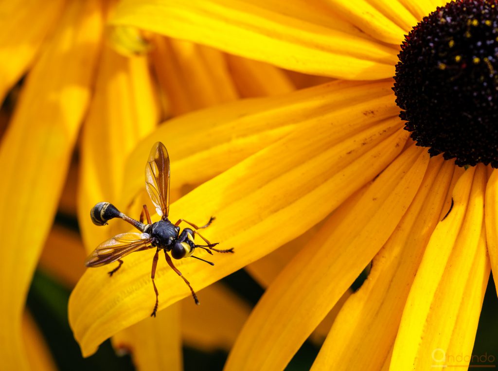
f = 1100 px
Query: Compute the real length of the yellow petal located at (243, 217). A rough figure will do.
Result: About 4cm.
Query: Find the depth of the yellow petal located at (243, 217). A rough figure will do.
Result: I'd say 10cm.
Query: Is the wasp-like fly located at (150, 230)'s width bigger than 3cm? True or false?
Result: False
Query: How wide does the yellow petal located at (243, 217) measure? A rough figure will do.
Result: About 1cm.
